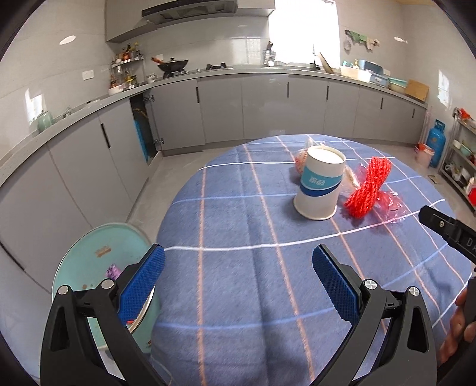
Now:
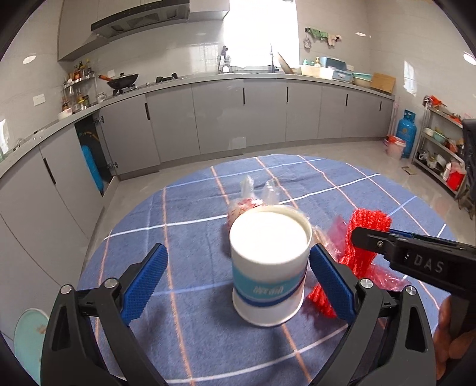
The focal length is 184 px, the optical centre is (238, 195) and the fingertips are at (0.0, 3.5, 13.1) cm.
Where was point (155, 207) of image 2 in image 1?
[240, 153]
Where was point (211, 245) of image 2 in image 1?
[283, 175]
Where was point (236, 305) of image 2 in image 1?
[297, 206]
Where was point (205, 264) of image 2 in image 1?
[281, 184]
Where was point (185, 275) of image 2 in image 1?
[268, 188]
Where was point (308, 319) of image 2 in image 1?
[346, 218]
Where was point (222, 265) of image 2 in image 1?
[292, 185]
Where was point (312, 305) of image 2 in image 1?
[348, 212]
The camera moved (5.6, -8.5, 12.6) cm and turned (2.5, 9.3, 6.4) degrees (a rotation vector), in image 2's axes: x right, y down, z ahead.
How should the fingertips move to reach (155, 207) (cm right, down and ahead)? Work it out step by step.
Same point in image 1: (240, 153)
Lens distortion: too large to triangulate
Depth by eye ≈ 25.2 cm
Right of the camera ≈ -12.3 cm
Down from the camera ≈ 1.7 cm
Offset = (right, down, depth) - fingertips = (-12.3, 1.7, 25.2) - (0.0, 3.5, 13.1) = (-12.3, -1.8, 12.1) cm
Would the fingertips close on that exact spot? no
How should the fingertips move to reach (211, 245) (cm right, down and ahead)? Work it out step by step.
Same point in image 1: (283, 175)
Lens distortion: small
Without the rotation = (283, 175) rotated by (-2.5, -9.3, -6.4) degrees = (250, 180)
Shift in y = 180 - 245 = -65 px
Pixels from centre = 180 - 195 = -15 px
Depth = (focal length * move down - pixels from centre * move ahead) / shift = (184 * (-8.5) - (-15) * 12.6) / (-65) = (-1564 - (-189)) / (-65) = -1375 / (-65) = 21.2 cm
Right of the camera ≈ -3.2 cm
Down from the camera ≈ 5.9 cm
Offset = (right, down, depth) - fingertips = (-3.2, 5.9, 21.2) - (0.0, 3.5, 13.1) = (-3.2, 2.4, 8.1) cm
Would the fingertips close on that exact spot? no
